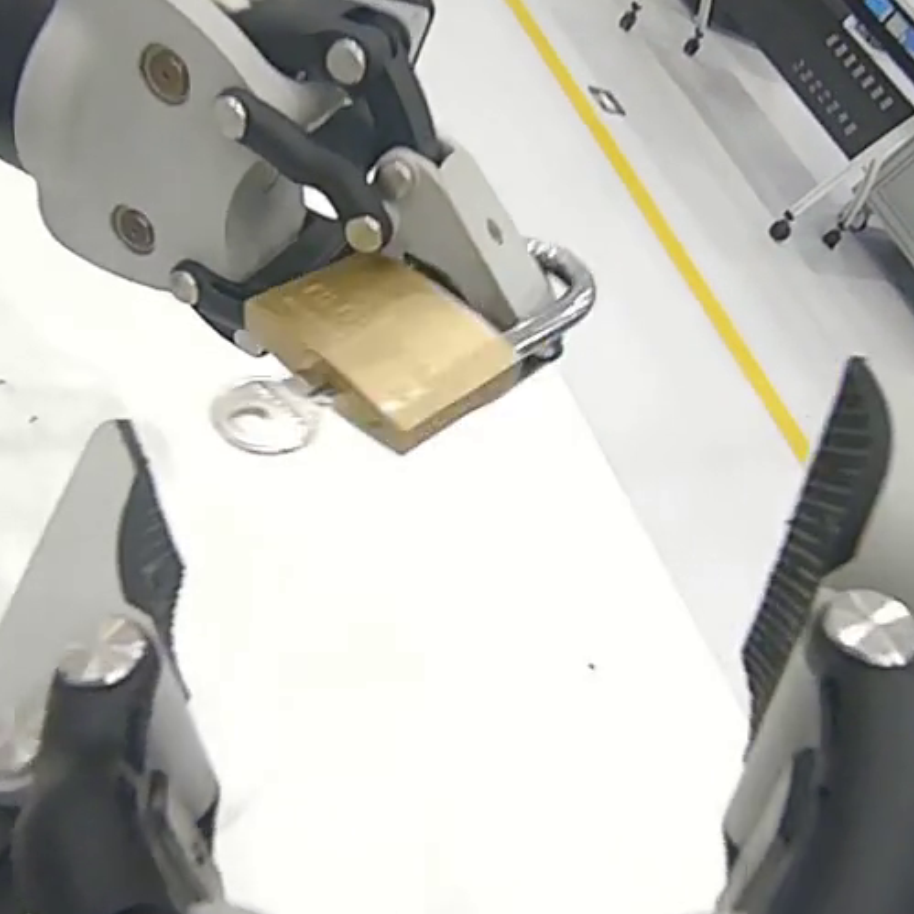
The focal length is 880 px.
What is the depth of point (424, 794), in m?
0.387
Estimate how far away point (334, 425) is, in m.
0.481
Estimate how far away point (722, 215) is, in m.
2.807
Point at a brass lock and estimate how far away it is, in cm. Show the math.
Position in the image: (396, 348)
Edge pixels: (331, 399), (433, 282)
Size in pixels = sqrt((433 - 331)^2 + (399 - 282)^2) = 155 px
Physical size: about 3.3 cm
Distance = focal length * physical size / size in pixels = 880 * 3.3 / 155 = 18.7 cm
